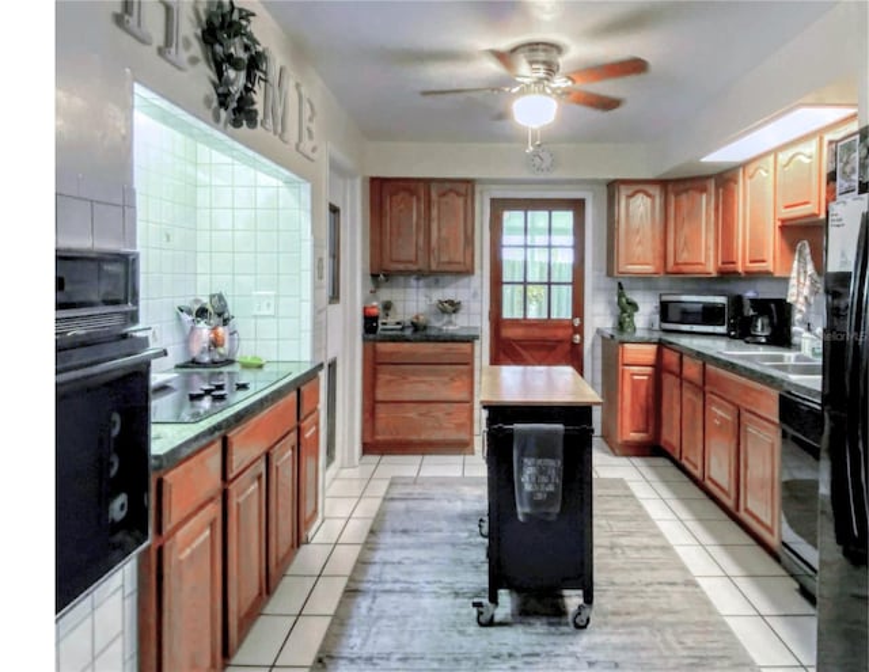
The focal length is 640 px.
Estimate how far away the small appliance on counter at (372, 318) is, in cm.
499.2
